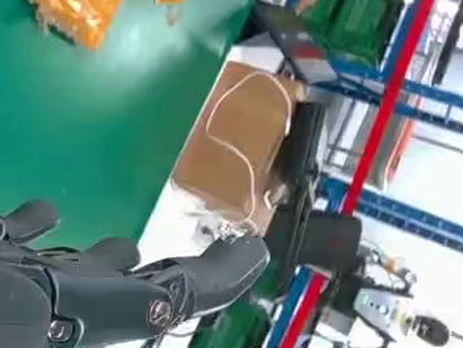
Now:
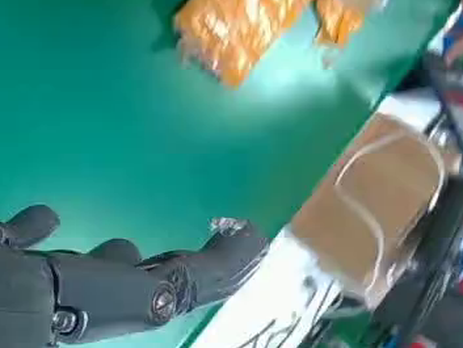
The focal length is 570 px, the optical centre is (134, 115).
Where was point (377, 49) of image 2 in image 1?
[213, 5]
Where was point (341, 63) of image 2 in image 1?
[186, 20]
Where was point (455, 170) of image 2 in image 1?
[299, 94]
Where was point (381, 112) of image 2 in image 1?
[231, 60]
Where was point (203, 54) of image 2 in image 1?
[61, 21]
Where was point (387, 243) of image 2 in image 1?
[257, 171]
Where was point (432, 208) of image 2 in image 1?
[287, 133]
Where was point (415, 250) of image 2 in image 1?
[280, 172]
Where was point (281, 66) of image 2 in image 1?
[131, 26]
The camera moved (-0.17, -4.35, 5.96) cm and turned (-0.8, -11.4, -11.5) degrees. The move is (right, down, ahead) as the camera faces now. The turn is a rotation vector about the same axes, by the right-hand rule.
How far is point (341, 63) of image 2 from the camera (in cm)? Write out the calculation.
In image 1: (186, 20)
Lens distortion: small
Without the rotation = (186, 20) rotated by (0.8, 11.4, 11.5) degrees = (323, 32)
Parallax in y = 32 - 63 = -31 px
Pixels from centre = 32 - 115 = -83 px
Depth = (focal length * move down - pixels from centre * move ahead) / parallax = (570 * (-4.35) - (-83) * 5.96) / (-31) = (-2479.5 - (-494.68)) / (-31) = -1984.82 / (-31) = 64.0 cm
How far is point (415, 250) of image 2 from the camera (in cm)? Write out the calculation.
In image 1: (280, 172)
Lens distortion: small
Without the rotation = (280, 172) rotated by (0.8, 11.4, 11.5) degrees = (393, 210)
Parallax in y = 210 - 250 = -40 px
Pixels from centre = 210 - 115 = 95 px
Depth = (focal length * move down - pixels from centre * move ahead) / parallax = (570 * (-4.35) - 95 * 5.96) / (-40) = (-2479.5 - 566.2) / (-40) = -3045.7 / (-40) = 76.1 cm
